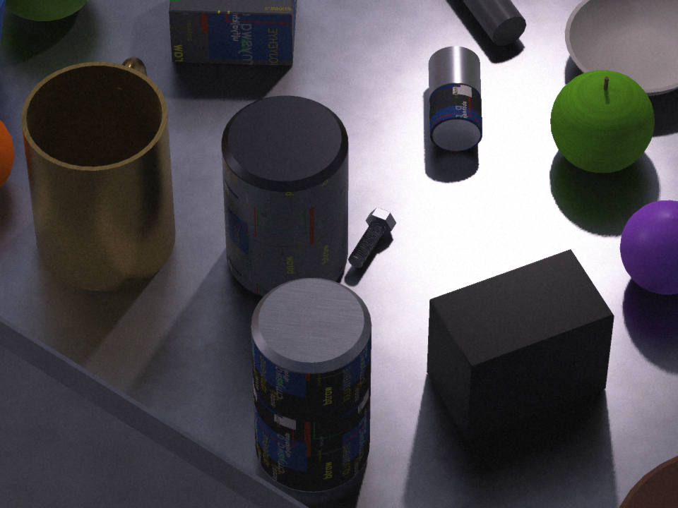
How far is the battery near column 455, row 99 from where the picture was taken?
~1.83 meters.

Depth to the can near column 285, row 192, please.
~1.69 meters.

Compute the depth of the bolt near column 371, row 237 in camera coordinates.
~1.79 meters.

The battery near column 455, row 99 is how far from the can near column 285, row 192?
~0.19 meters.

distance from camera to the box near column 519, row 343?
~1.66 meters.

Where along the depth axis is the surface at column 210, row 380, counting from the camera?
~1.74 meters.

